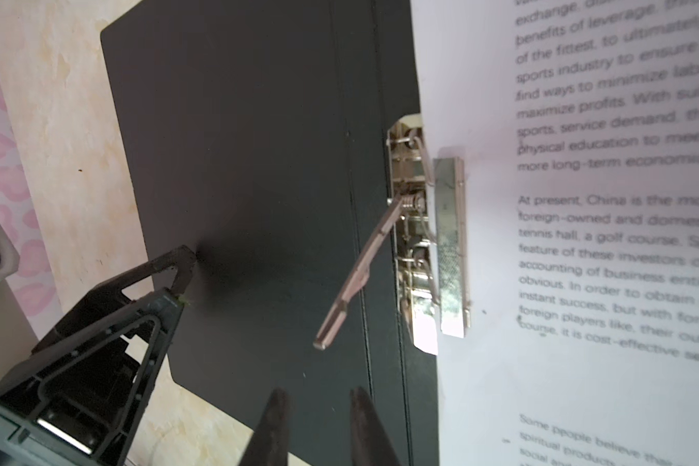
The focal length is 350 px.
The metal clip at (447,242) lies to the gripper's right.
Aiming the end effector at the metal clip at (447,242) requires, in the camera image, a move up.
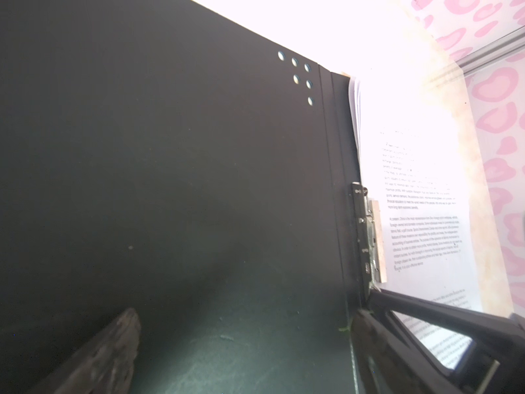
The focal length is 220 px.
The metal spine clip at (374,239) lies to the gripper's right.
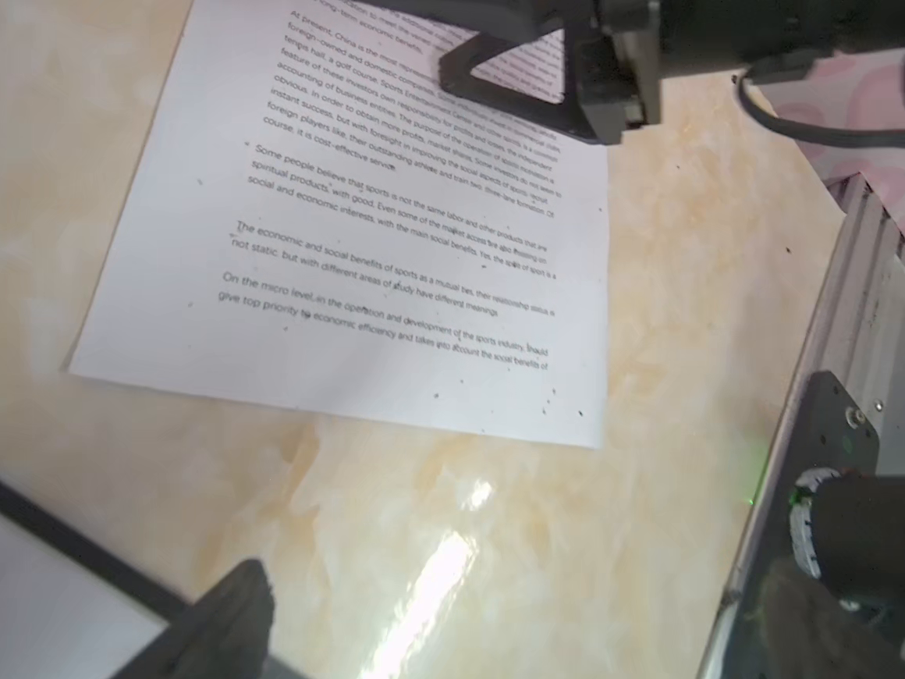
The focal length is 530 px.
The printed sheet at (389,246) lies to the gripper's left.
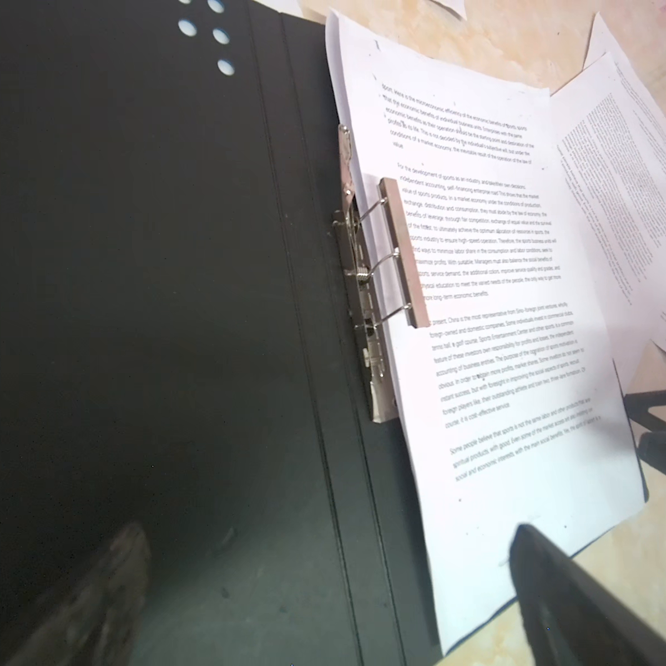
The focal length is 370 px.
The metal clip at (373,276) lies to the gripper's right.
